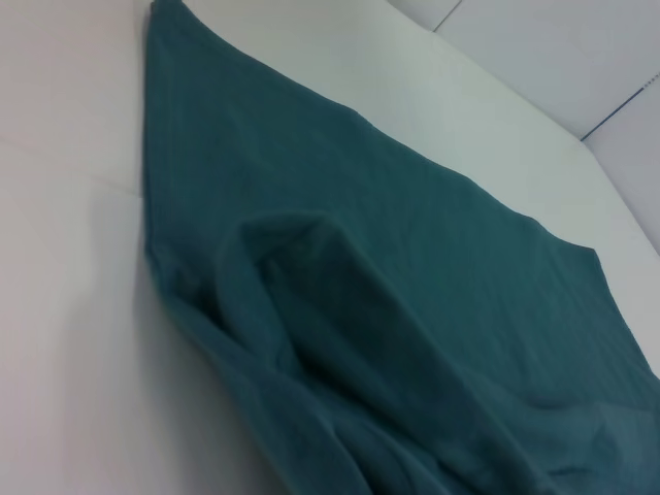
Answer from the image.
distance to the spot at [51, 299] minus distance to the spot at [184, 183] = -9 cm
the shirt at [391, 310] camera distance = 31 cm
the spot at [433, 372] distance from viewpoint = 30 cm
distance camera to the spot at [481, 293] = 46 cm
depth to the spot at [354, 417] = 28 cm
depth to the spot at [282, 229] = 30 cm
